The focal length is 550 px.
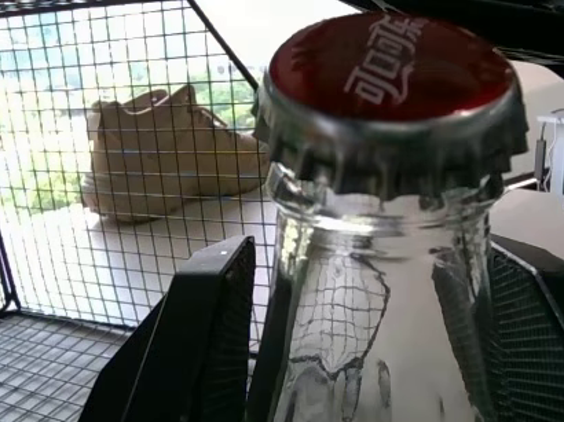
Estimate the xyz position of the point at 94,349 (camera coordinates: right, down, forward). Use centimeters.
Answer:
(-11.5, 8.6, 34.2)

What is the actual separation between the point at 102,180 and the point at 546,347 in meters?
0.536

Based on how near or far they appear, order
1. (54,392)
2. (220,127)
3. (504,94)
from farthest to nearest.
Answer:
(220,127) → (54,392) → (504,94)

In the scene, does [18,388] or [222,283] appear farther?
[18,388]

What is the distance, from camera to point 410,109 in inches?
2.38

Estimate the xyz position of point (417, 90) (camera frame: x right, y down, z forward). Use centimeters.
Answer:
(1.6, -1.4, 6.2)

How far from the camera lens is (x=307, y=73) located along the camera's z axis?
66mm

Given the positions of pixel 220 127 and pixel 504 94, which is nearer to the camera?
pixel 504 94

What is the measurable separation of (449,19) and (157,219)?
0.500 m

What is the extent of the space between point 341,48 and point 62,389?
294 mm

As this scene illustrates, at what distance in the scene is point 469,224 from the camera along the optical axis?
0.065 metres

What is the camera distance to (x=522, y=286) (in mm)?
72

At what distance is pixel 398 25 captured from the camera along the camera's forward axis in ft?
0.232

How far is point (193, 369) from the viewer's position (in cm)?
6.4

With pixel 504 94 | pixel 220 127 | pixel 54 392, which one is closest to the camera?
pixel 504 94

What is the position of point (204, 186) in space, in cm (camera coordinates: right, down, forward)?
(-8.6, -2.8, 61.9)

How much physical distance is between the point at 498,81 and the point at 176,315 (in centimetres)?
4.9

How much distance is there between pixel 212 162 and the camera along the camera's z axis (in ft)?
2.024

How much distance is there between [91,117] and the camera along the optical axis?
0.549 metres

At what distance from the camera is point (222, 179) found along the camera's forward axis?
0.629 m
